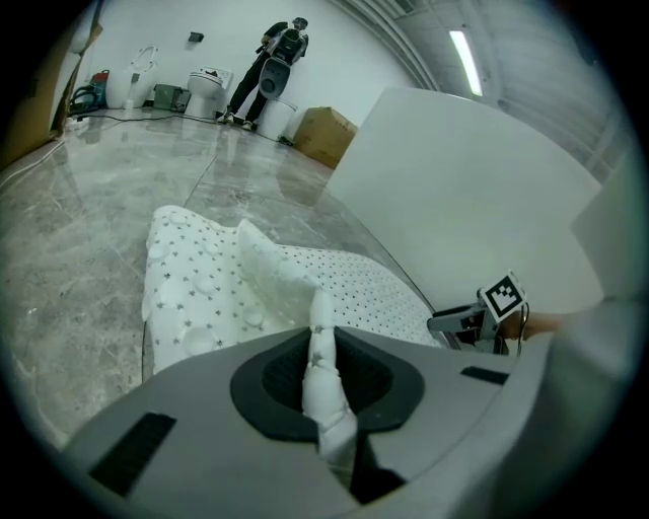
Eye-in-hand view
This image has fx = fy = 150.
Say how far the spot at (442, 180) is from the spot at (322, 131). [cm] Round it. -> Roughly 177 centimetres.
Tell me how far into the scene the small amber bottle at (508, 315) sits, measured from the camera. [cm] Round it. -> There isn't a small amber bottle in this view.
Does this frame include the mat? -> Yes
